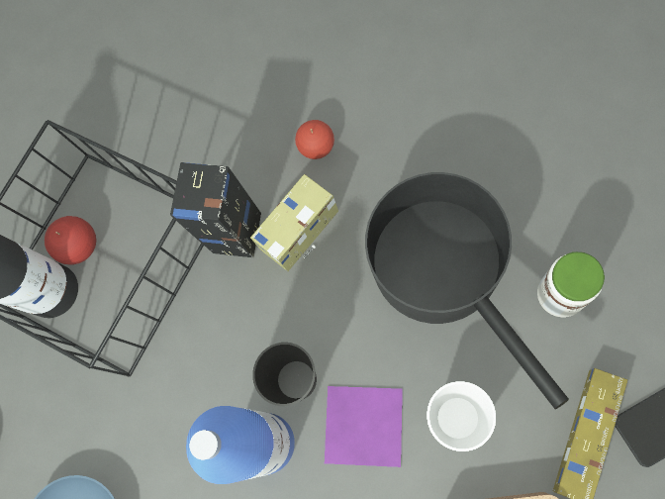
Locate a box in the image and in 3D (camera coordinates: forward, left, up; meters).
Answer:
(590, 435), at (0.977, -0.350, -0.252)

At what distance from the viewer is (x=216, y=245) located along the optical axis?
108.5 cm

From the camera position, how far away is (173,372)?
1.11m

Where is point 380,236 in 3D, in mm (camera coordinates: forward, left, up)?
(1118, -74, 21)

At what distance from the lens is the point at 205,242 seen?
42.37 inches

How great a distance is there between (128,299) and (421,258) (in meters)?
0.43

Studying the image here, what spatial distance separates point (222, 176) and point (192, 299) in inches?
10.17

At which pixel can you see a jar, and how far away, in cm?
(570, 284), 94.2 cm

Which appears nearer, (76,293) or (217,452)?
(217,452)

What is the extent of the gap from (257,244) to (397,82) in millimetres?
361

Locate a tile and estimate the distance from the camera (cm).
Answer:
(363, 426), 104.9 cm

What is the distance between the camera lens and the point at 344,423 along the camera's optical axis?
105.3 centimetres

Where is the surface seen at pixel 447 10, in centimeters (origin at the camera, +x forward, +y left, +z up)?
(120.7, -19.3, 39.9)

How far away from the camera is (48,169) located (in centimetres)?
122.0

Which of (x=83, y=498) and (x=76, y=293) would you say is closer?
(x=83, y=498)

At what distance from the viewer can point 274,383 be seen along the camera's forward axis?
1061 mm

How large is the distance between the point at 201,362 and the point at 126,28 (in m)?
0.61

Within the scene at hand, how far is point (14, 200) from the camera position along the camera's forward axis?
1.21 metres

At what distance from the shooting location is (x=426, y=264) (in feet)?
3.60
